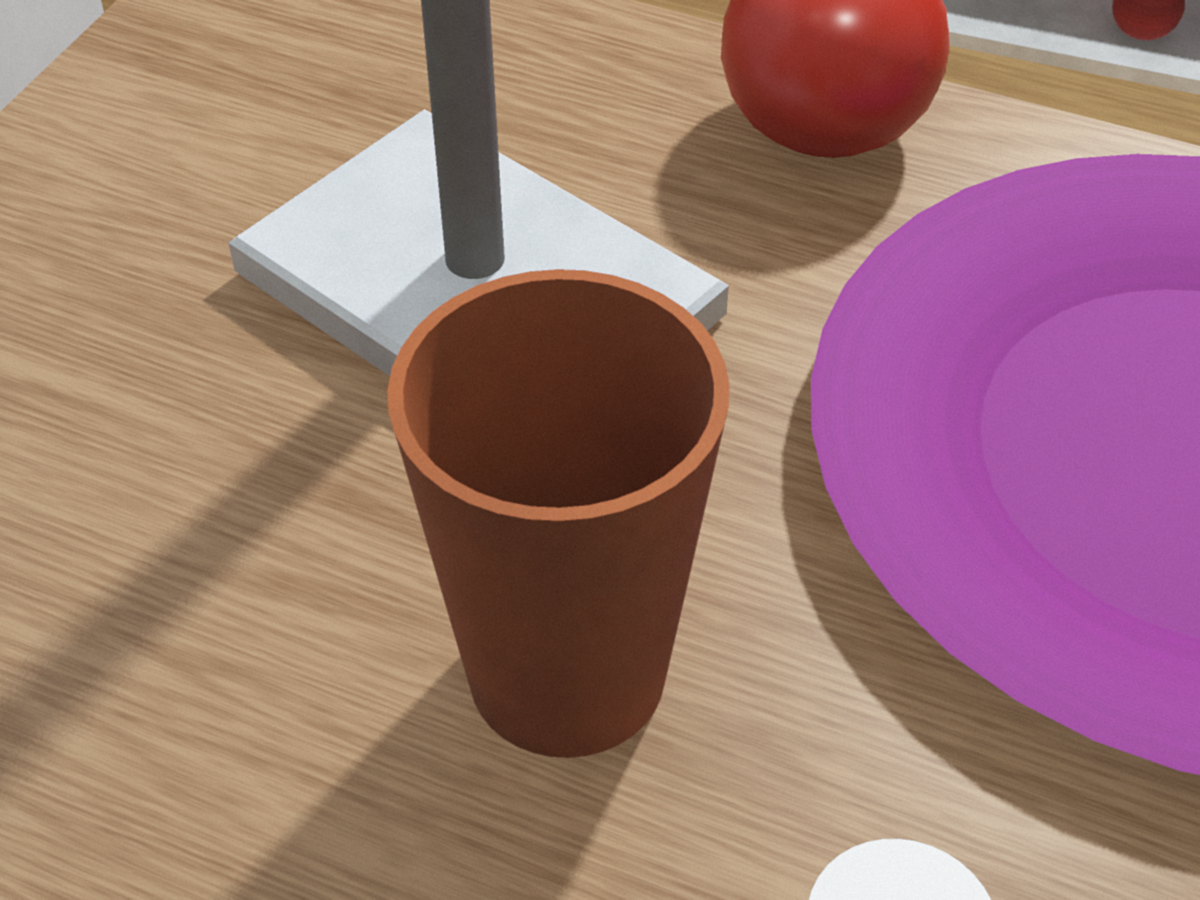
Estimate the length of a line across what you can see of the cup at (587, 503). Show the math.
Physical span ≈ 6.1 cm
Edge pixels: (429, 550), (714, 466)
Span in pixels = √((714 − 429)² + (550 − 466)²) = 297 px
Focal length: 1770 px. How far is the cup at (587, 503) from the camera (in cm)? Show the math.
Depth = focal length × physical span / span in pixels = 1770 × 6.1 / 297 = 36.4 cm
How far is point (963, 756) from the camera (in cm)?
40.4
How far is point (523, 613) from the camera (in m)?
0.35
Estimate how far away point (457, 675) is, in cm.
41.9
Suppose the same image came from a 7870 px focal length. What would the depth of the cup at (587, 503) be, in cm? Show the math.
Depth = focal length × physical span / span in pixels = 7870 × 6.1 / 297 = 161.6 cm
